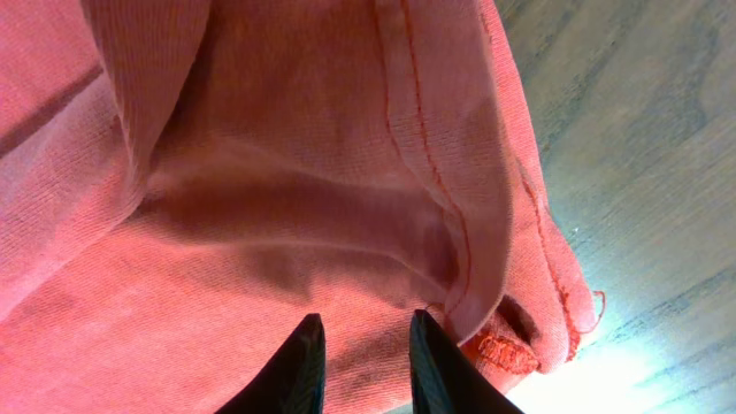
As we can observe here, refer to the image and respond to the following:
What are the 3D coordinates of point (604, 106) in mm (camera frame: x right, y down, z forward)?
(58, -24, 90)

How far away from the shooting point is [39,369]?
112 mm

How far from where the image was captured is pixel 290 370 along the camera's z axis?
0.212ft

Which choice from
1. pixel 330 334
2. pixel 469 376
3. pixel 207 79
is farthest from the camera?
pixel 330 334

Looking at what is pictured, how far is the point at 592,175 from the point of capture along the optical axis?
9.6cm

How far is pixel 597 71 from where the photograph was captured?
87 millimetres

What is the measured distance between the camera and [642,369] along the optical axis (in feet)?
0.385

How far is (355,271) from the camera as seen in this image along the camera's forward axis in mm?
100

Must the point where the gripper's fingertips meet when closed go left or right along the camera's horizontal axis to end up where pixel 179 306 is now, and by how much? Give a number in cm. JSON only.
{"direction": "left", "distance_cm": 5.1}

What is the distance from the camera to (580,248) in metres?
0.103

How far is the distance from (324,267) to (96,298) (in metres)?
0.064

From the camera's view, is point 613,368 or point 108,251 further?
point 613,368

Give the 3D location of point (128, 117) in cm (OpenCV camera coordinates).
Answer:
(-4.9, -1.8, 7.7)

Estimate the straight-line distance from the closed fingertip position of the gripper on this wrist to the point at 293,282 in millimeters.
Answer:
24

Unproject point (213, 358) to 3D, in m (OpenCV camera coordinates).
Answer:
(-0.046, 0.047, 0.113)

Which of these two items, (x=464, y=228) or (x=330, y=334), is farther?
(x=330, y=334)

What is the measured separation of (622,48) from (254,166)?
9.0 cm

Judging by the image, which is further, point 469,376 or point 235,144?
point 235,144

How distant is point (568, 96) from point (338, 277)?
7.3 centimetres

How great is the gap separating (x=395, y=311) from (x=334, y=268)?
2.1 centimetres

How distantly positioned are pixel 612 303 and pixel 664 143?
0.155 feet

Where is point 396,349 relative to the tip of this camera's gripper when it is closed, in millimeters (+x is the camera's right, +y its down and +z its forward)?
(9, 7, 14)

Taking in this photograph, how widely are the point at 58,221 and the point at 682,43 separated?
151 millimetres

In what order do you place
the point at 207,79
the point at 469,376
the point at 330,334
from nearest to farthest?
the point at 469,376, the point at 207,79, the point at 330,334

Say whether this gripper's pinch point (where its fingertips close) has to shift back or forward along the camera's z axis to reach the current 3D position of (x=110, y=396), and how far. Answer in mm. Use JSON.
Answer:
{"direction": "forward", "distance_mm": 24}

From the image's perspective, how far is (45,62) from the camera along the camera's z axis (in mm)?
85

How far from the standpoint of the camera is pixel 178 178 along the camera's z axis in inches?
3.58
